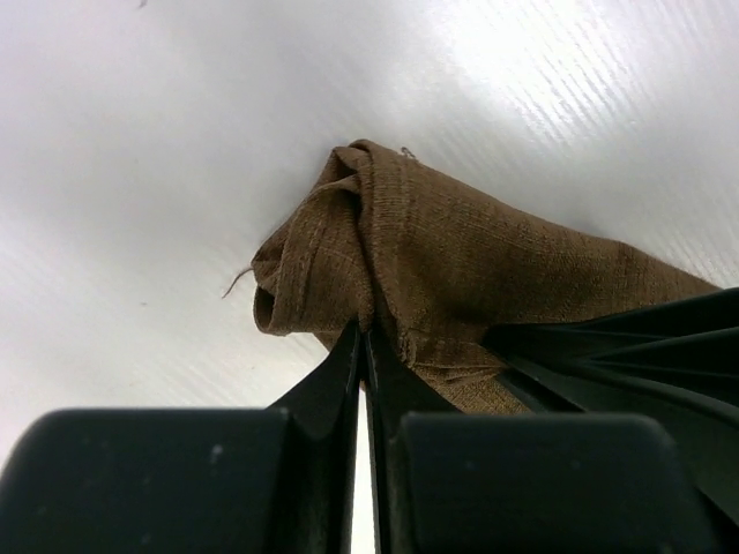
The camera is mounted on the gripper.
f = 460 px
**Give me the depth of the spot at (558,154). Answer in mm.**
Estimated at 160 mm.

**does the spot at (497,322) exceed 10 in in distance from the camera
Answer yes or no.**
No.

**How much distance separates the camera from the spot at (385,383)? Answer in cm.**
Roughly 9.6 cm.

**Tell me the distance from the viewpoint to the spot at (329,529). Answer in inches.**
I'd say 2.6 in.

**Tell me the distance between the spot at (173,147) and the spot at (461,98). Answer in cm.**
Straight line: 9.7 cm.

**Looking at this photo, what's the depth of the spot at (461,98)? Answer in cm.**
The camera is 15.1 cm from the spot at (461,98).

